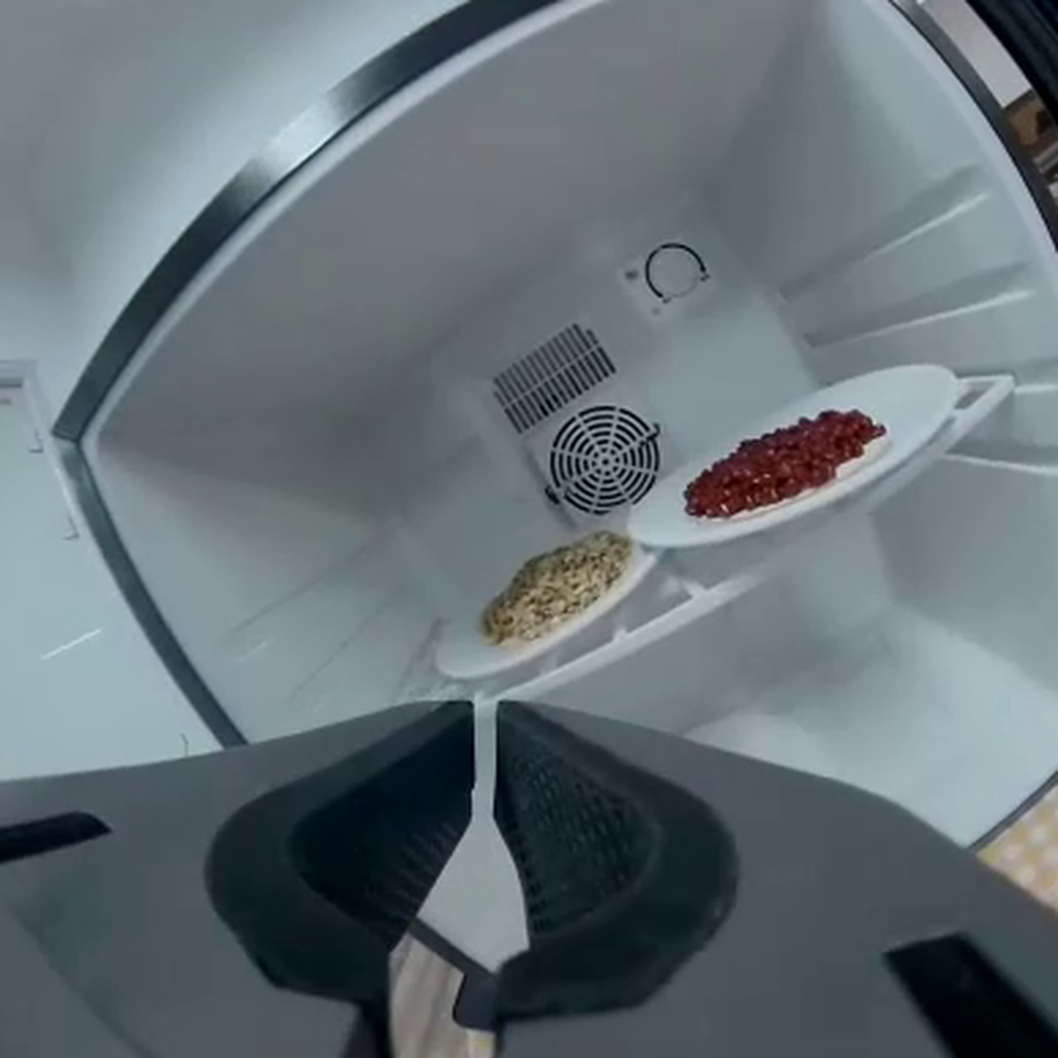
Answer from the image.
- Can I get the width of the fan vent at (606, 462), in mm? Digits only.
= 82
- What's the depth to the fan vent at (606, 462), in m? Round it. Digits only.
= 0.30
